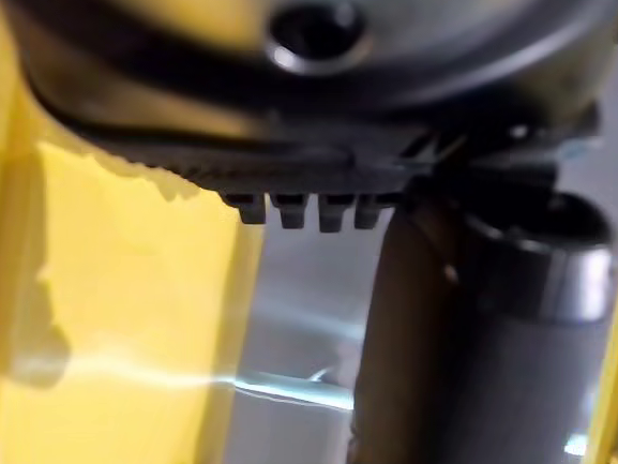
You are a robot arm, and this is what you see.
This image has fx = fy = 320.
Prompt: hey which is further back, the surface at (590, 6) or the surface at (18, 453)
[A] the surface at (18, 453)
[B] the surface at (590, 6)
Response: A

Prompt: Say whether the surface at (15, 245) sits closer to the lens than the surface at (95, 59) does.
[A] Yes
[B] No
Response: B

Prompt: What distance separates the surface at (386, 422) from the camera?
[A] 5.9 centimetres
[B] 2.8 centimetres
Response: A

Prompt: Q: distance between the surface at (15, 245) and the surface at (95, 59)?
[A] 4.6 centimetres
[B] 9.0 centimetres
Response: B

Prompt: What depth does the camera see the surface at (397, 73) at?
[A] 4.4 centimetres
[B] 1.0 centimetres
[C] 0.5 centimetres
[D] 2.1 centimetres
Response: A

